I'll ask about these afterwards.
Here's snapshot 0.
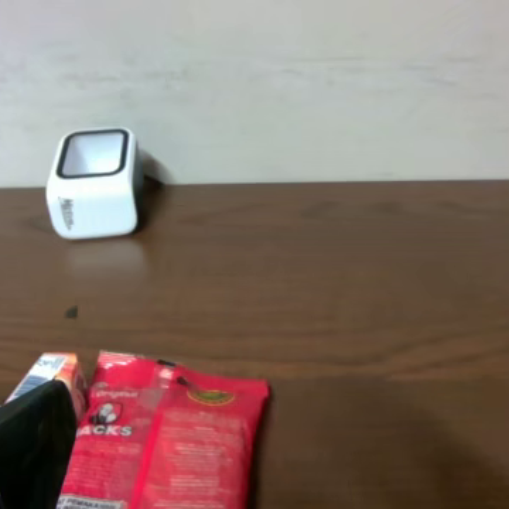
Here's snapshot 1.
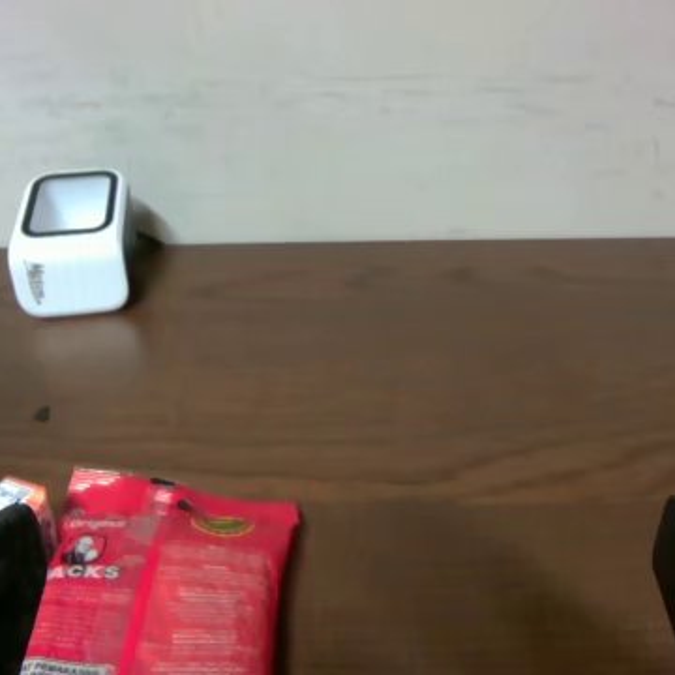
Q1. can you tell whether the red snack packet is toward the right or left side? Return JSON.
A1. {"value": "left"}

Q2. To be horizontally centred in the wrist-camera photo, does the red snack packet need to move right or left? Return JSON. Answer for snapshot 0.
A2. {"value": "right"}

